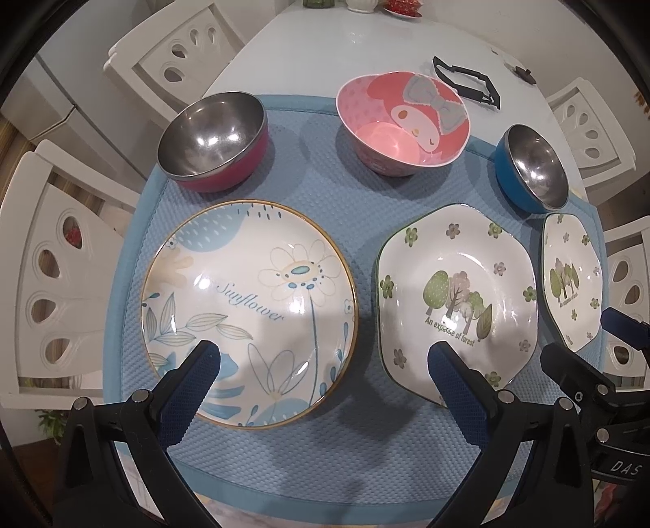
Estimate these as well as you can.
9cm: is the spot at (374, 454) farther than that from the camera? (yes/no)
yes
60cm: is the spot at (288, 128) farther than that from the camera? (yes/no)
no
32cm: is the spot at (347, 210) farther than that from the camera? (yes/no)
no
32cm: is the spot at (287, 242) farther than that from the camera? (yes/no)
no
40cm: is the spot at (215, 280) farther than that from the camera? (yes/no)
no
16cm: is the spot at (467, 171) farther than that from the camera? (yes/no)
yes
